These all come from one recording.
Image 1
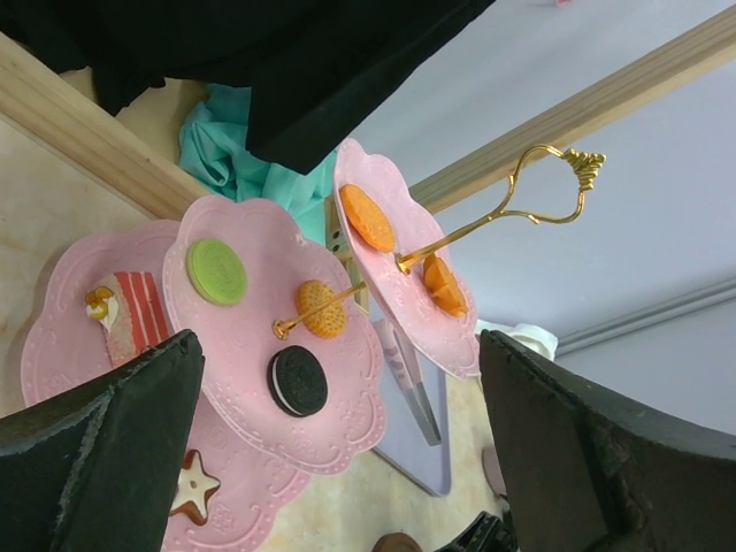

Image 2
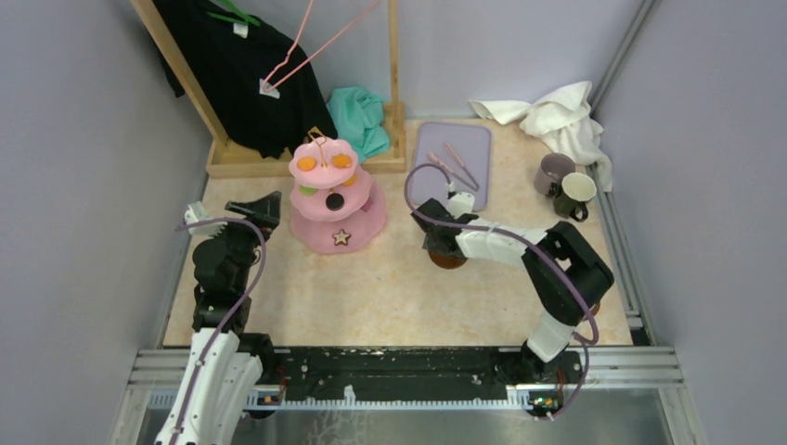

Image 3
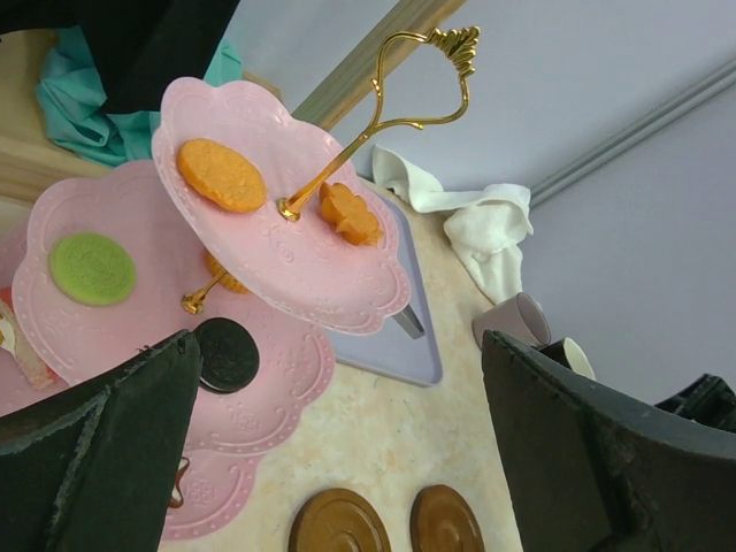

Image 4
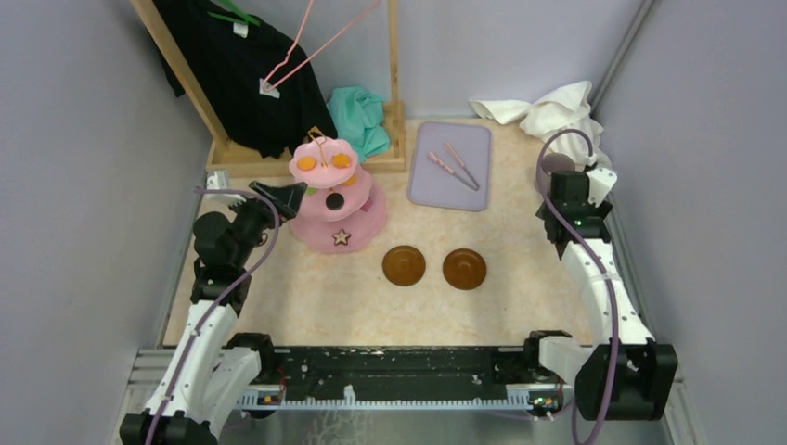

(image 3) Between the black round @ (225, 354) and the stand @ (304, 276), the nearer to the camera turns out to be the stand.
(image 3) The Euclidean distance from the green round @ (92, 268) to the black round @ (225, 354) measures 8.8 centimetres.
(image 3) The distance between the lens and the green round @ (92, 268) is 26.2 centimetres.
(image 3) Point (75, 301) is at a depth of 25.3 centimetres.
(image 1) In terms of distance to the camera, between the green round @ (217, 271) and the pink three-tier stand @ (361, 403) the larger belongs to the pink three-tier stand.
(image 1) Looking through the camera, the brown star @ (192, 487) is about 33.5 centimetres away.
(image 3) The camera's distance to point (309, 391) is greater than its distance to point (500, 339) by 18.4 centimetres.
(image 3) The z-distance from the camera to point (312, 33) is 59.0 centimetres.
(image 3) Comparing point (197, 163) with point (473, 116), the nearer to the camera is point (197, 163).
